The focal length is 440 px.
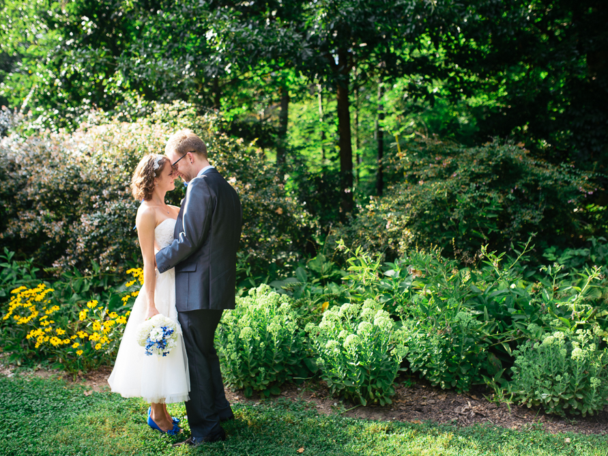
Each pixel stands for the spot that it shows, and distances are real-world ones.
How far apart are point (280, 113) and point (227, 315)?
858 centimetres

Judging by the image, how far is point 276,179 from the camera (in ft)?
21.1

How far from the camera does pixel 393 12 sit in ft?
22.6

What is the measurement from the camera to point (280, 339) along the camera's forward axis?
353 centimetres

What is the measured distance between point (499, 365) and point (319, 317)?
1585 mm

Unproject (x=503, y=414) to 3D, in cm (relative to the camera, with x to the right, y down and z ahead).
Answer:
(146, 136, 329)

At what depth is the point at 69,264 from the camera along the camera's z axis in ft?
17.9

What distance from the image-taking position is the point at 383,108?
12.2 meters

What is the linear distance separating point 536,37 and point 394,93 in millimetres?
3135

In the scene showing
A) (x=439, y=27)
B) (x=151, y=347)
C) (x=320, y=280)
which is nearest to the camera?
(x=151, y=347)

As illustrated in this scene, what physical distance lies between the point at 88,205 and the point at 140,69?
353cm

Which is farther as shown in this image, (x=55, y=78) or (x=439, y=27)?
(x=55, y=78)

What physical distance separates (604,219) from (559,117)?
218 centimetres

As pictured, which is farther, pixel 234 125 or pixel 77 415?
pixel 234 125

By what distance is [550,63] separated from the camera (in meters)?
7.69

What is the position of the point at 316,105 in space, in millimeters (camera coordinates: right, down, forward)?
(380, -3643, 13208)

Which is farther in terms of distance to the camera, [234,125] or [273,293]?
[234,125]

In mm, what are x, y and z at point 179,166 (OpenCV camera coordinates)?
(-831, -411, 2930)

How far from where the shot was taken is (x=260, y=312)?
366 cm

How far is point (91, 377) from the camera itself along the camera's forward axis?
4105 mm

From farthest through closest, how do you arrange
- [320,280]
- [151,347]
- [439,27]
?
[439,27]
[320,280]
[151,347]

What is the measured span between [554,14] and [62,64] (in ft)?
31.7

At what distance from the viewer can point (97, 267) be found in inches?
201
